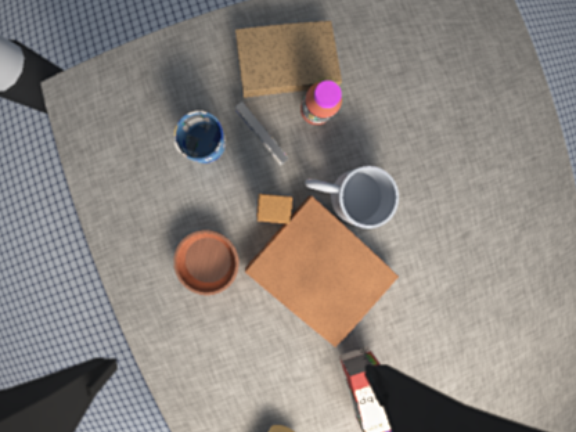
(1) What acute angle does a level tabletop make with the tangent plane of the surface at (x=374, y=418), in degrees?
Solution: 0°
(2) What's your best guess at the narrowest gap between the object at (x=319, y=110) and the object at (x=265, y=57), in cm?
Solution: 0.6 cm
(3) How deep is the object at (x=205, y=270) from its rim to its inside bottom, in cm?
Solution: 2.4 cm
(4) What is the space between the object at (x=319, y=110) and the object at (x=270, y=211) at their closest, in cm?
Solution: 10.4 cm
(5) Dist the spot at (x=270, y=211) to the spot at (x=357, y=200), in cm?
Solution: 15.6 cm
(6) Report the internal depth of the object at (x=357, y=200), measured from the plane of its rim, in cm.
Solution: 5.8 cm
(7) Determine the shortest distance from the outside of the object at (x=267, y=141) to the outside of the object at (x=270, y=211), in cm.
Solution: 4.0 cm
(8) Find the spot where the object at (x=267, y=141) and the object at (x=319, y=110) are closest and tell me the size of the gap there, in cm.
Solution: 5.3 cm
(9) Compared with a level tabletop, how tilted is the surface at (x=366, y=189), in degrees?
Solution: 0°
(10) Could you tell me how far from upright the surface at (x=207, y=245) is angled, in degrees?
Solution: 89°
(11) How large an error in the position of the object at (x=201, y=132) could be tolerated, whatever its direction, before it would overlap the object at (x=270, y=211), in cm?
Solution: 7.0 cm
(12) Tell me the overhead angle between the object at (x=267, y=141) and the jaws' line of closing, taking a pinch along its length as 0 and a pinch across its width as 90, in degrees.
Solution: 51°
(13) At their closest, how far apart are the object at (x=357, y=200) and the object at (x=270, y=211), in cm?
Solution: 2.8 cm
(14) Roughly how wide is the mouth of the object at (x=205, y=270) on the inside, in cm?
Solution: 7.8 cm
